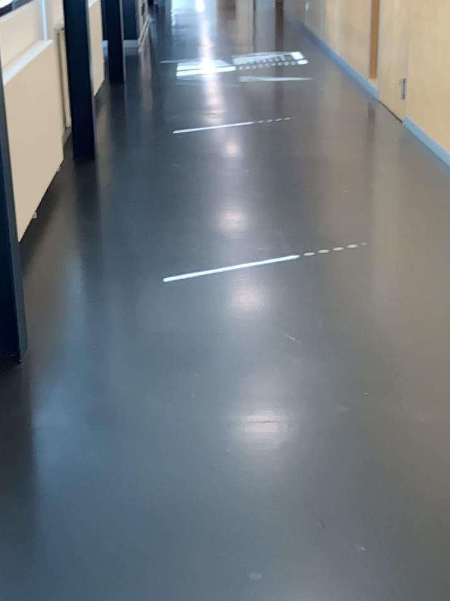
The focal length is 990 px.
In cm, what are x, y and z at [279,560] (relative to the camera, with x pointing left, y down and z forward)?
(-13, 64, 252)

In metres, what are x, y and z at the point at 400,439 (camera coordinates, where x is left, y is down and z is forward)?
(-0.53, 0.42, 3.07)

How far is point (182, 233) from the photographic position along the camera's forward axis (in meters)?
4.94

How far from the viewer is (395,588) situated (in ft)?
7.91

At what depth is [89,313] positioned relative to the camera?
4.03 m

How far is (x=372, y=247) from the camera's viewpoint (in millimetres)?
4706

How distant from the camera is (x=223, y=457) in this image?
2986 mm

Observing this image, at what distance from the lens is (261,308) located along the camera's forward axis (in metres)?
4.08

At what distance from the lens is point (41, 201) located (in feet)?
16.1

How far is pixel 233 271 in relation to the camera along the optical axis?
14.6 ft

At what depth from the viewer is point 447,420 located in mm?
3181

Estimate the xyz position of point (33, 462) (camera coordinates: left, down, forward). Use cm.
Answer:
(57, 48, 296)
